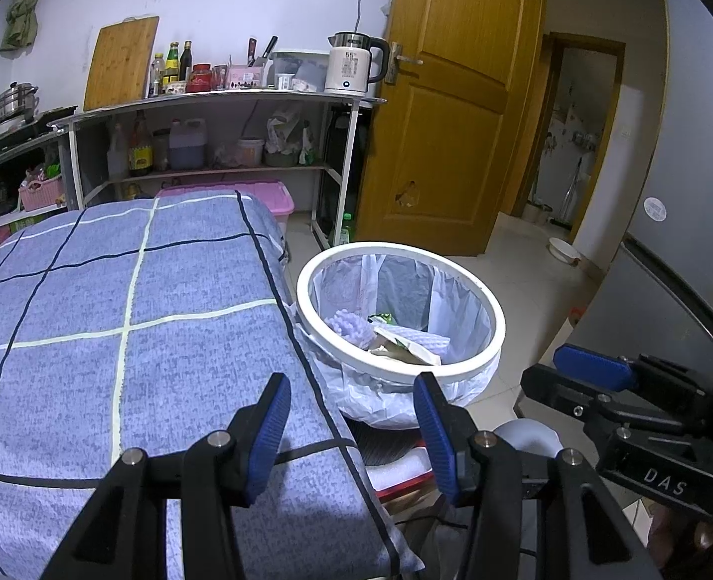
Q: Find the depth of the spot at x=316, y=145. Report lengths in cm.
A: About 127.7 cm.
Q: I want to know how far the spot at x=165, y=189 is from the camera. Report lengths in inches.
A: 41.2 in or so.
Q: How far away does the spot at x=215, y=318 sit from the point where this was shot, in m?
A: The spot at x=215, y=318 sits about 0.265 m away.
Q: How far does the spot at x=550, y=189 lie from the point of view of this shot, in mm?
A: It's roughly 2682 mm from the lens.
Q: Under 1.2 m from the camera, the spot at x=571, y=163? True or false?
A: False.
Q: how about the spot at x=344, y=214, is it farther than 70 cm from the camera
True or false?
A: True.
